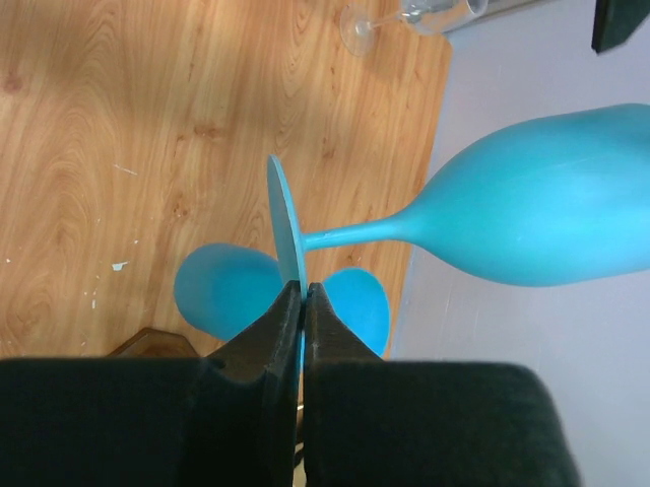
Input: what is distance of point <375, 180> to the camera
Use centimetres. Round it.
Output: about 63 centimetres
Input: Point <241, 71> vs point <70, 162>: is the first one nearer the camera? (yes/no)
Output: no
Input: What's the depth to point <431, 141>, in centimetres? Round it.
Output: about 72 centimetres
Input: Can you measure point <70, 162> to point <25, 201>, in centimetres? Round it.
Output: about 5 centimetres
